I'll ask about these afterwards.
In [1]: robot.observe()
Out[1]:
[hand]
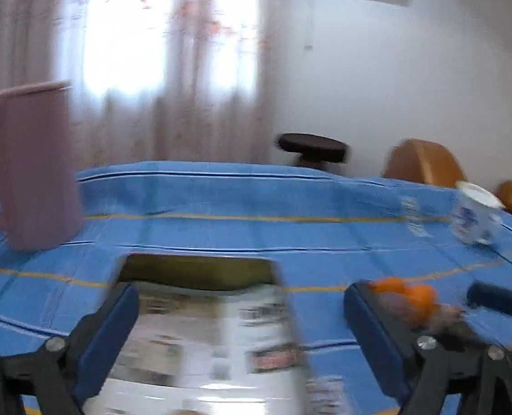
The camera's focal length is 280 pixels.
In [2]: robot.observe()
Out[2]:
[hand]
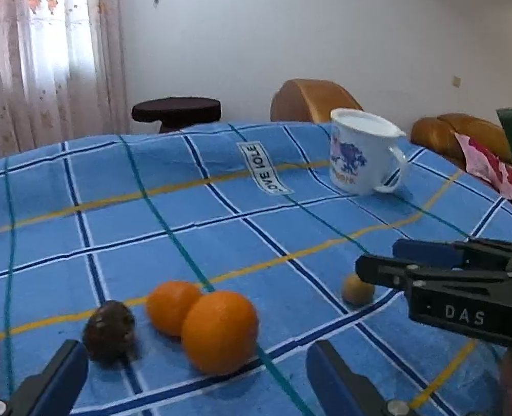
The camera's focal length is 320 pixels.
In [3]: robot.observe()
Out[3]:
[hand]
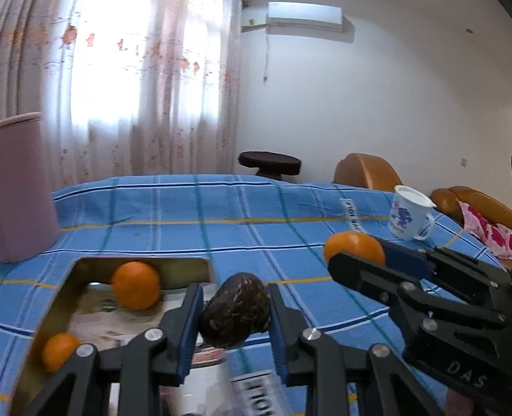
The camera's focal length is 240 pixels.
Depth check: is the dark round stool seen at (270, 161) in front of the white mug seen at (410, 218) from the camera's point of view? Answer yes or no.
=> No.
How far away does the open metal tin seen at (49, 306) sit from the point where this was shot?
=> About 120 mm.
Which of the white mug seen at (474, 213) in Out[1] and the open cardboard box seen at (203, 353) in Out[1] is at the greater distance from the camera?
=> I think the white mug.
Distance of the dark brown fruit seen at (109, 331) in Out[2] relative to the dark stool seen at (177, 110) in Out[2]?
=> roughly 1920 mm
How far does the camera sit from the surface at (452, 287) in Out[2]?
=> Depth: 123 mm.
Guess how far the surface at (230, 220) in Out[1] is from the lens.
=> Depth: 403 mm.
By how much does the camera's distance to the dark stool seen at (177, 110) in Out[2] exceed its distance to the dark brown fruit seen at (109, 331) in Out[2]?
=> It's 1745 mm farther away.
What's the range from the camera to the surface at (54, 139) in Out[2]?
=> It's roughly 1411 mm from the lens.
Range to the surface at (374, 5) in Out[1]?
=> Roughly 1870 mm from the viewpoint.
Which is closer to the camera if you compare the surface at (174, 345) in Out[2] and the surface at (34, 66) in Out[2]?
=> The surface at (174, 345) in Out[2] is closest.
